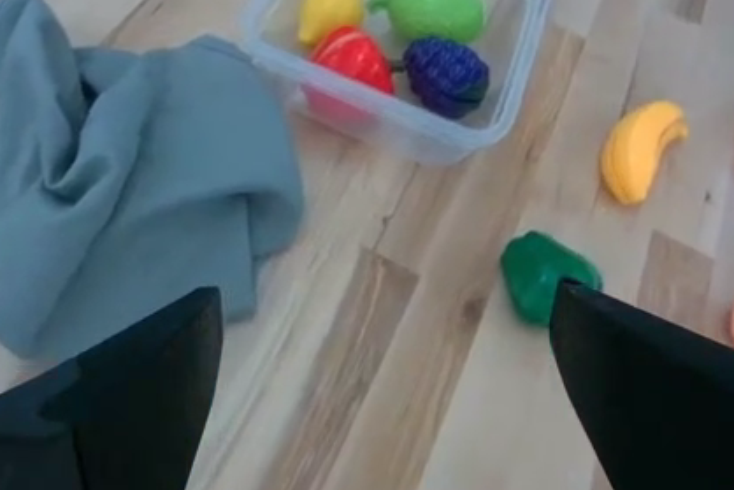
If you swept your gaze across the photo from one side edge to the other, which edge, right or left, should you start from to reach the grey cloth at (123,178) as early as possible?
left
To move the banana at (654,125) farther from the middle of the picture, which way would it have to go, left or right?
right
